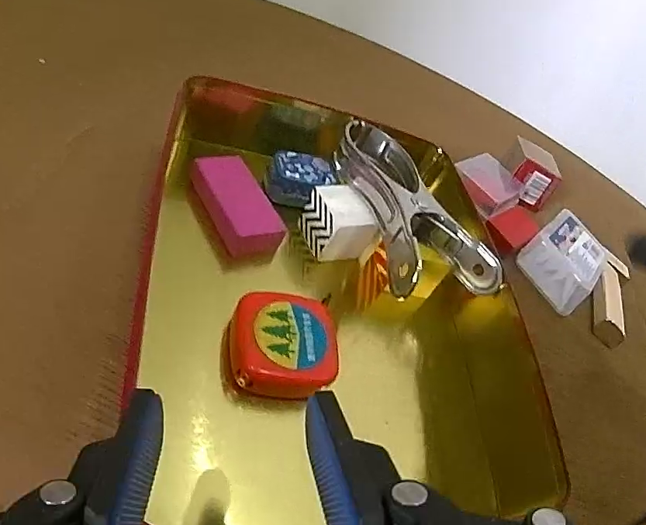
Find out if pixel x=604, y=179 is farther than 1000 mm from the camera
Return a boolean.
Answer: False
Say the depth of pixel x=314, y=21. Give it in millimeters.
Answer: Approximately 571 mm.
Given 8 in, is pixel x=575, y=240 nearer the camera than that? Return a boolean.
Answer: False
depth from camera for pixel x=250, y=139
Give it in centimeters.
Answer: Approximately 29.2 cm.
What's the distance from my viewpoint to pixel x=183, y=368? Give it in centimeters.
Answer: Approximately 19.7 cm.
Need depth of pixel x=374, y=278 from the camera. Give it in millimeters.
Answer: Approximately 268 mm.
